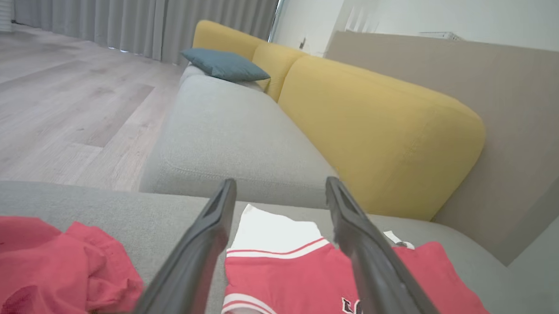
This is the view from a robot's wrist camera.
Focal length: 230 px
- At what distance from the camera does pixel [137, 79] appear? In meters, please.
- ~2.07 m
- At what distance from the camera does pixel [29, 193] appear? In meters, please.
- ~0.30 m
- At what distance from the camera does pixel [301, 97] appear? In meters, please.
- ~1.26 m
